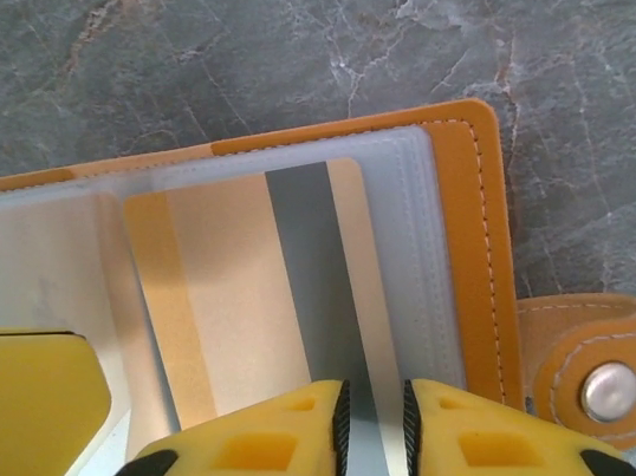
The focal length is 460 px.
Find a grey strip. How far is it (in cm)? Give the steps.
Location: (298, 189)
Endpoints: (303, 347), (359, 336)
Apparent size = √((359 − 303)² + (347 − 336)²) = 57 px
Actual size ≈ 1.2 cm
Depth = focal length × actual size ÷ apparent size = 460 × 1.2 ÷ 57 = 9.7 cm
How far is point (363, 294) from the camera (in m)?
0.091
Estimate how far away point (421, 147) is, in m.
0.085
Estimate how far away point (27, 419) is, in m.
0.066
